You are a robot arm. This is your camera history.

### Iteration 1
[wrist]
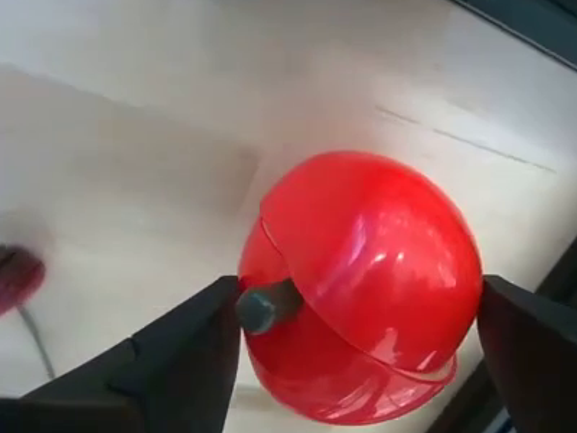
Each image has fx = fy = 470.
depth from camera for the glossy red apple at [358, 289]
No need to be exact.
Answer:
The camera is separated from the glossy red apple at [358, 289] by 8 cm.
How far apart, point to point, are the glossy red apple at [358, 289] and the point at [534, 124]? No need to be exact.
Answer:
A string stretched from the glossy red apple at [358, 289] to the point at [534, 124] would measure 9 cm.
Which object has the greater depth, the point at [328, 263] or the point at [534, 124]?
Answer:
Checking the point at [328, 263] against the point at [534, 124], the farther from the camera turns out to be the point at [534, 124].

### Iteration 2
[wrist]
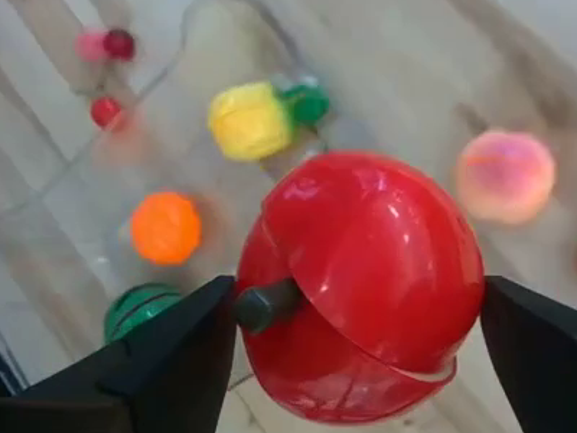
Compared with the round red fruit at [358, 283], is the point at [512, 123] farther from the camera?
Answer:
yes
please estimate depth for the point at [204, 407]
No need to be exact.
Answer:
Judging by eye, the point at [204, 407] is 8 cm from the camera.
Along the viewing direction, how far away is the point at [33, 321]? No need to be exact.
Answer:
In camera coordinates, the point at [33, 321] has a depth of 44 cm.
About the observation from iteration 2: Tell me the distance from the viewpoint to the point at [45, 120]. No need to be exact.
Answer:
Along the camera's viewing axis, the point at [45, 120] is 41 cm out.
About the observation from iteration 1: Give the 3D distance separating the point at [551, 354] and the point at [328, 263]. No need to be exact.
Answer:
The estimated distance from the point at [328, 263] to the point at [551, 354] is 4 cm.

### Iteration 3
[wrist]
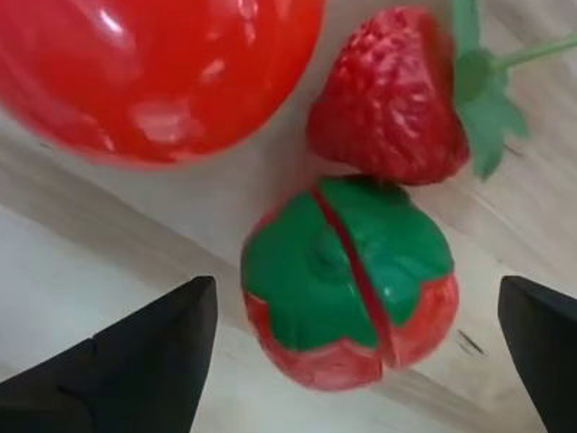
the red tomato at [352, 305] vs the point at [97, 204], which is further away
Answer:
Depth comparison of the red tomato at [352, 305] and the point at [97, 204]: the farther is the point at [97, 204].

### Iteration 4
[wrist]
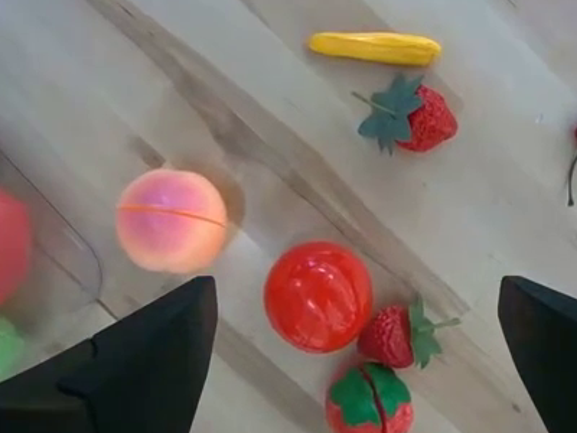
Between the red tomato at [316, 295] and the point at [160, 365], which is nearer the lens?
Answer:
In the comparison between the point at [160, 365] and the red tomato at [316, 295], the closer to the camera is the point at [160, 365].

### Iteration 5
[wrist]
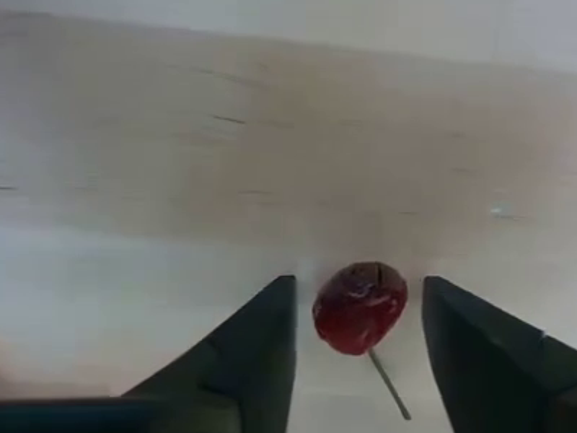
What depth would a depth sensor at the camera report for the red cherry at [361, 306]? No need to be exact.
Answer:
In camera coordinates, the red cherry at [361, 306] has a depth of 9 cm.

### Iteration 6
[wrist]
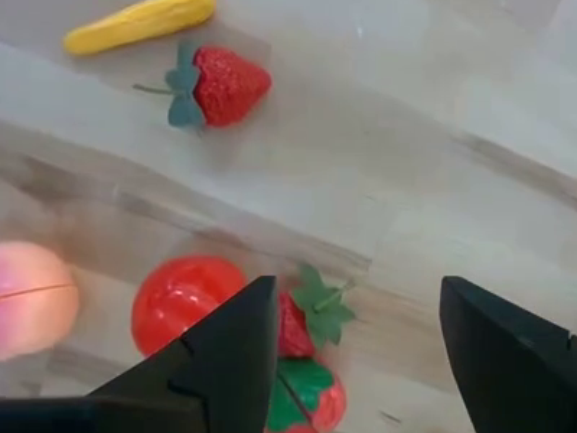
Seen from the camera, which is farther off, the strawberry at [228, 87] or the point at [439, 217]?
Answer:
Of the strawberry at [228, 87] and the point at [439, 217], the camera is farther from the point at [439, 217].
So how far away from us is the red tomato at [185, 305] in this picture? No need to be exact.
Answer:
The distance from the camera to the red tomato at [185, 305] comes out to 20 cm.
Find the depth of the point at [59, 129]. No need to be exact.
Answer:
The point at [59, 129] is at a depth of 22 cm.
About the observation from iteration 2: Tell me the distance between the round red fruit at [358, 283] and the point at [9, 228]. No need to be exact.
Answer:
The distance separating the round red fruit at [358, 283] and the point at [9, 228] is roughly 44 cm.
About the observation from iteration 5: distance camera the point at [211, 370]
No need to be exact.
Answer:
The estimated depth of the point at [211, 370] from the camera is 6 cm.
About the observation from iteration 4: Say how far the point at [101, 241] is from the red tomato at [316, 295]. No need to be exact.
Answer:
The real-world distance between the point at [101, 241] and the red tomato at [316, 295] is approximately 13 cm.
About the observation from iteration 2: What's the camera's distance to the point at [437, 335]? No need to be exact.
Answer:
The point at [437, 335] appears at a camera distance of 9 cm.
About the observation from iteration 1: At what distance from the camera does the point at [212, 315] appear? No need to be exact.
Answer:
The z-distance from the camera to the point at [212, 315] is 8 cm.
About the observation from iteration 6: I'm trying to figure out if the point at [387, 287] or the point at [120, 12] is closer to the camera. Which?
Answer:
Looking at the point at [387, 287] and the point at [120, 12], what sits nearer the lens is the point at [120, 12].
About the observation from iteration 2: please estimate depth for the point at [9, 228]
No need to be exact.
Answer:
From where the picture was taken, the point at [9, 228] is about 44 cm away.
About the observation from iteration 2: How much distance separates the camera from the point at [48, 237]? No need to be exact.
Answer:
Looking through the camera, the point at [48, 237] is about 42 cm away.
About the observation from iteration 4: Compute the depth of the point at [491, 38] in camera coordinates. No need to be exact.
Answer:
The distance from the camera to the point at [491, 38] comes out to 24 cm.
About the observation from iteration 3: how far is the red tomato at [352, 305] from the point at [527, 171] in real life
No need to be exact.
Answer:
The point at [527, 171] and the red tomato at [352, 305] sit about 6 cm from each other.
